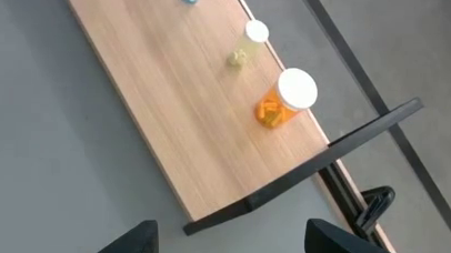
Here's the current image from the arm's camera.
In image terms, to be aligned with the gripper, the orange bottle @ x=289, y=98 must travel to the left.
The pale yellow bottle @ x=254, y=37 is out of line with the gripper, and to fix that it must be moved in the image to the left.
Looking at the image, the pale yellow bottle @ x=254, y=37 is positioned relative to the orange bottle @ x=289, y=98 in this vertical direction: up.
